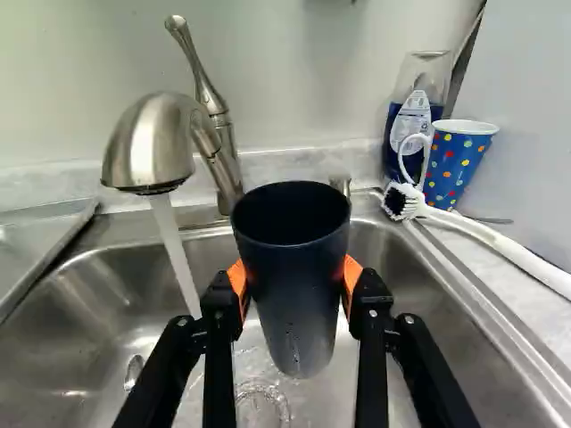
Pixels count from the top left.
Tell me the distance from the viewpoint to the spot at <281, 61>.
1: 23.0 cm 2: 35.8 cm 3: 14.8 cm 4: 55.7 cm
2: 35.8 cm
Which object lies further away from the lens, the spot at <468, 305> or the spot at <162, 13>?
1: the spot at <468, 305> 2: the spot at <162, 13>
2: the spot at <162, 13>
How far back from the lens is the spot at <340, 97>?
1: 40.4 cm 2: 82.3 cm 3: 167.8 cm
1: 40.4 cm
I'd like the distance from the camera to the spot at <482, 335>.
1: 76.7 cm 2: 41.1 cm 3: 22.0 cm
3: 22.0 cm
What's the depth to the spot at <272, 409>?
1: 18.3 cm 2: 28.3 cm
2: 28.3 cm
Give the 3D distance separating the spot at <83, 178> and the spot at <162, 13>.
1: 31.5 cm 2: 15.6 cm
1: 31.5 cm
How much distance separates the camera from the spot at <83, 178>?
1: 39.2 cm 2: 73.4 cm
1: 39.2 cm
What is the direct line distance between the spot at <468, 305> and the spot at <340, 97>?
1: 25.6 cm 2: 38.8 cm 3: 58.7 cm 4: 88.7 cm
2: 38.8 cm
